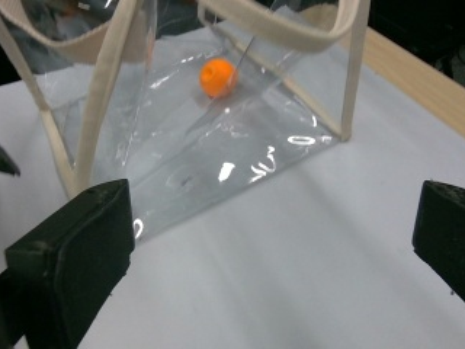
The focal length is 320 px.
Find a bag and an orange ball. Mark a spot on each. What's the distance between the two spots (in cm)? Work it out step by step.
Bag: at (192, 92), depth ≈ 36.0 cm
Orange ball: at (218, 76), depth ≈ 34.4 cm
Gap across the image ≈ 3.4 cm
Depth gap = 36.0 - 34.4 = 1.6 cm
Straight-line distance = √(gap across the image² + depth gap²) = √(3.4² + 1.6²) = 3.8 cm
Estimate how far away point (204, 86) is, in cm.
35.1
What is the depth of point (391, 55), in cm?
43.6
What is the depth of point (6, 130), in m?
0.326
